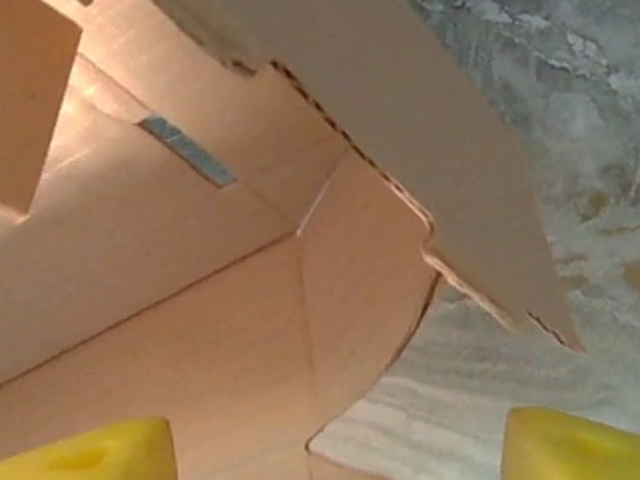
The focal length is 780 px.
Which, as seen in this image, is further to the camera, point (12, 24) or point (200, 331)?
point (200, 331)

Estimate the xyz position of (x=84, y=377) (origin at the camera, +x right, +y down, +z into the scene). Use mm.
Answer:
(-48, 28, 163)

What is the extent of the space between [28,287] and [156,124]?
50mm

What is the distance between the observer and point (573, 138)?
0.406ft

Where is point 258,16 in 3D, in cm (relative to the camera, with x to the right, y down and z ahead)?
(-0.5, -1.9, 6.6)

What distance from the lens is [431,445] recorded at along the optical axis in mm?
147

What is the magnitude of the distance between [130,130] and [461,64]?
0.187ft

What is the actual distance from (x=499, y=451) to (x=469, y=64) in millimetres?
68

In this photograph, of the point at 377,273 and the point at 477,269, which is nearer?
the point at 477,269

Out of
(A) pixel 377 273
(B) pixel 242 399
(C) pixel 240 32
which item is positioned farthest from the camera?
(B) pixel 242 399

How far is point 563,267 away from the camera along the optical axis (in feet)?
0.42

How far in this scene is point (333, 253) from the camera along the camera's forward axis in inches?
5.17

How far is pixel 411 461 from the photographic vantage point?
0.15 m

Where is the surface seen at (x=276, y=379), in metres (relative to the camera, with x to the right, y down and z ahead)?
(-0.007, 0.023, 0.135)

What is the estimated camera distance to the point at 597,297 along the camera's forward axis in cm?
12.5

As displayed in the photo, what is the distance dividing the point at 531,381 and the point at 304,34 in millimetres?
85

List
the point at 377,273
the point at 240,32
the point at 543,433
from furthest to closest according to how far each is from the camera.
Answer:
the point at 377,273
the point at 543,433
the point at 240,32

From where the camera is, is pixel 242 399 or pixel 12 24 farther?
pixel 242 399

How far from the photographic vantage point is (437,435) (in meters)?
0.15

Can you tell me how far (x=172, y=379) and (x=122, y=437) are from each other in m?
0.06

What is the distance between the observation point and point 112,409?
0.15 meters

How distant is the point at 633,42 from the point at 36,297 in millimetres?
117

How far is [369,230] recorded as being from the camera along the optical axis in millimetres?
122
